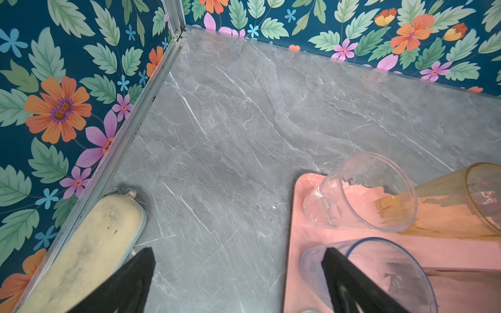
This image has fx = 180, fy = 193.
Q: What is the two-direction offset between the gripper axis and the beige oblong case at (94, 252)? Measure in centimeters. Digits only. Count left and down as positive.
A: (+19.5, +12.2)
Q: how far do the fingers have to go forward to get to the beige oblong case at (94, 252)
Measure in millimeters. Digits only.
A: 92
